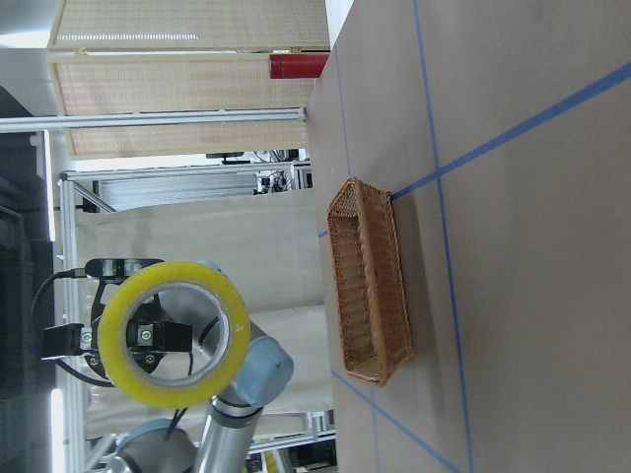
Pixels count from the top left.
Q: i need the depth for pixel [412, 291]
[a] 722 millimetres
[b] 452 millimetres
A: [a]
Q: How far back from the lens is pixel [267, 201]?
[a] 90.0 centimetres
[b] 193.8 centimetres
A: [b]
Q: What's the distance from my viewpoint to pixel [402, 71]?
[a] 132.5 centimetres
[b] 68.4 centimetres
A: [b]
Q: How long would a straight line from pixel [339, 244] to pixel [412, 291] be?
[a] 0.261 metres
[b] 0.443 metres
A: [a]
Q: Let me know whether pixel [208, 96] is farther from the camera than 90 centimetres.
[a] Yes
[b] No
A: [a]
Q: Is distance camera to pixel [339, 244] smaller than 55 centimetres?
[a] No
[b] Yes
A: [a]
